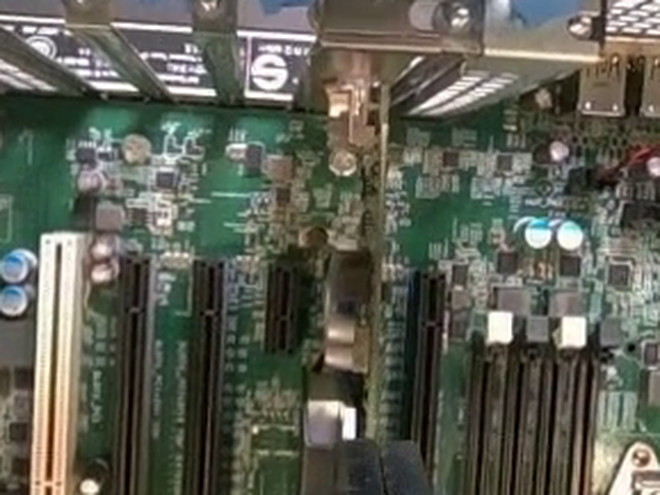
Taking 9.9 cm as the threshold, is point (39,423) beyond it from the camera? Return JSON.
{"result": true}
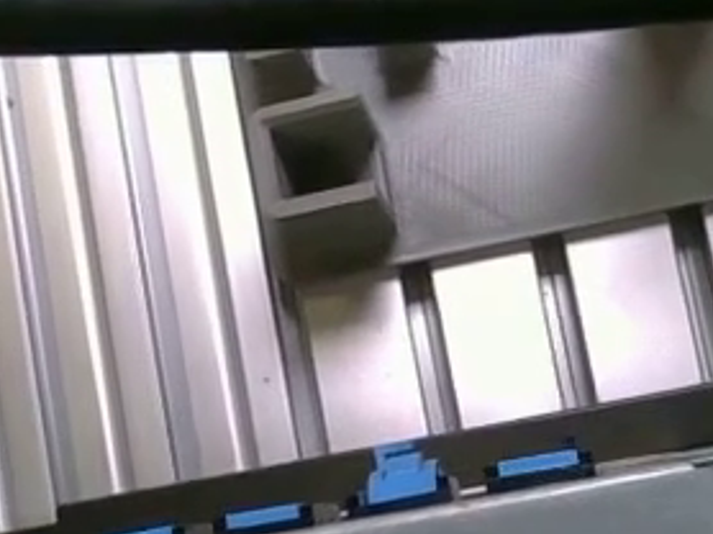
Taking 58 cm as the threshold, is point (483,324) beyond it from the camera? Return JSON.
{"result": false}
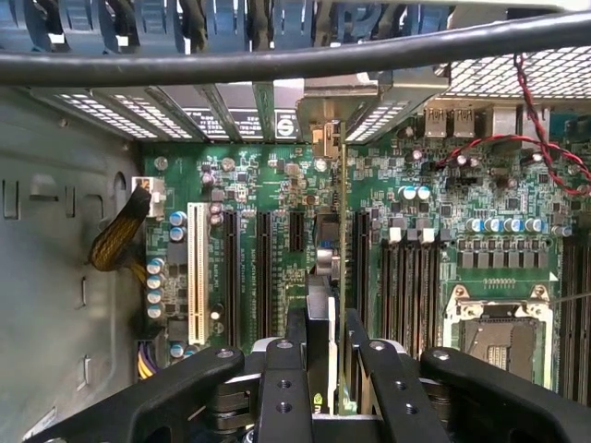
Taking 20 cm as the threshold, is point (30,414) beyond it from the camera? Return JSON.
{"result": false}
